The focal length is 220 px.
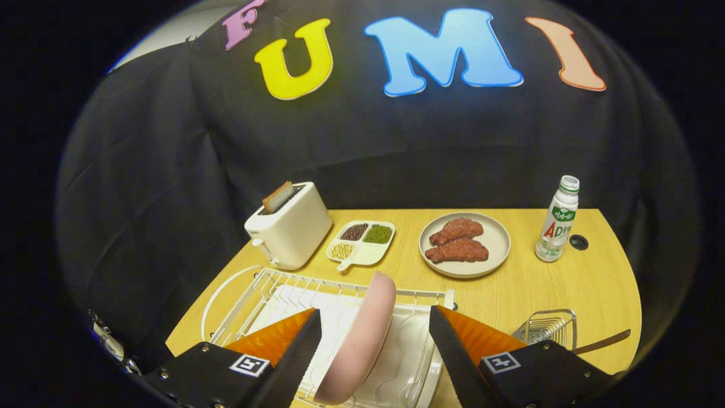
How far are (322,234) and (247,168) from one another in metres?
0.516

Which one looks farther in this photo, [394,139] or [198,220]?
[198,220]

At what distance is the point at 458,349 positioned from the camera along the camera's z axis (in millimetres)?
75

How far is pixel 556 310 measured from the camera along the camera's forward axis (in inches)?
6.54

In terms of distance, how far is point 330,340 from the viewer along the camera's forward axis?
0.305 m

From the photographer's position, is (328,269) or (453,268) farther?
(328,269)

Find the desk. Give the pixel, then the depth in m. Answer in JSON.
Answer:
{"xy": [533, 289], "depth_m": 0.274}

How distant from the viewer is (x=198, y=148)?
0.778 meters

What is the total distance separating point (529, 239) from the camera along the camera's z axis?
0.383 meters

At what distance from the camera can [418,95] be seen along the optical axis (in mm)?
487

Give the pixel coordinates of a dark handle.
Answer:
(604,342)

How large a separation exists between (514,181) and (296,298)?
0.639 metres

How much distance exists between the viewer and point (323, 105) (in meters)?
0.592

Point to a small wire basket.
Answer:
[547,326]

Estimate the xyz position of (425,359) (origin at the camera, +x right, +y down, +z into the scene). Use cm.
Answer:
(8.5, 25.1, 22.8)

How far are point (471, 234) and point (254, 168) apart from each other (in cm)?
82.6

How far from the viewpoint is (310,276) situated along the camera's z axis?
0.493 metres

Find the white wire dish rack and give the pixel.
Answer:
[258,296]

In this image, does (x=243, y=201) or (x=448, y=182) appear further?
(x=243, y=201)

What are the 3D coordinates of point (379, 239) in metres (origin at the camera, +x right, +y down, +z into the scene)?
(0.041, 0.099, 0.540)

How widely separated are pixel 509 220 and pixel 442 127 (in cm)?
32.1
